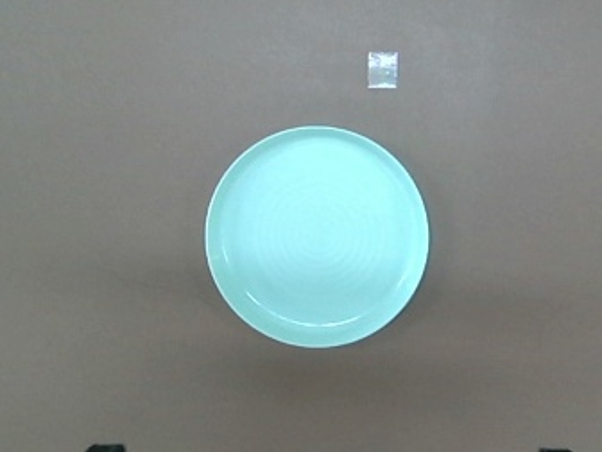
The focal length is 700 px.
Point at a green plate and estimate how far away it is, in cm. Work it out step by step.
Pixel: (314, 221)
Edge pixels: (206, 237), (427, 237)
Apparent size = 427 - 206 = 221 px
True size: about 18.3 cm
Distance = focal length * true size / apparent size = 700 * 18.3 / 221 = 58.0 cm
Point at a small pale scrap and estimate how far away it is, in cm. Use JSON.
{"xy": [382, 63], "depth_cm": 57.9}
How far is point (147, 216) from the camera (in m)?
0.59
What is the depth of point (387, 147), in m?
0.59
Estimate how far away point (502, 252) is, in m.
0.59
